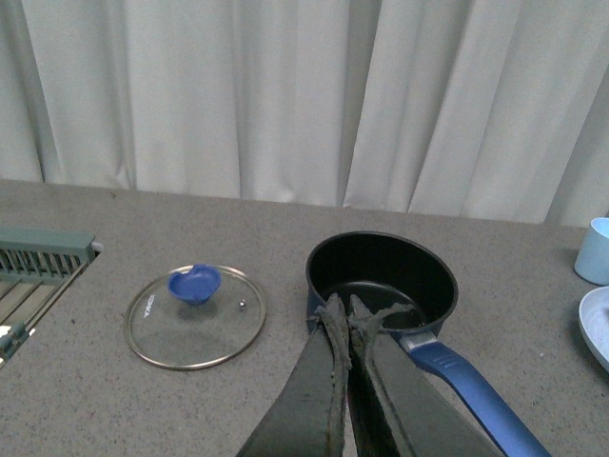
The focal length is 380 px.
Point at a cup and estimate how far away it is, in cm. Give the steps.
Position in the image: (593, 257)
Edge pixels: (591, 220), (591, 282)
Size in pixels = 282 - 220 = 62 px
Physical size ≈ 9.6 cm
Depth = focal length × physical size / size in pixels = 380 × 9.6 / 62 = 58.8 cm
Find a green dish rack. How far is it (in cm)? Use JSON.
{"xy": [41, 261], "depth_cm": 61.9}
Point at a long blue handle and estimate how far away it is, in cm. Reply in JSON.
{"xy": [434, 357], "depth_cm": 33.7}
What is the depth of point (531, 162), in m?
0.660
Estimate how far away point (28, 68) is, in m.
0.644
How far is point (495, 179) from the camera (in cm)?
68.9
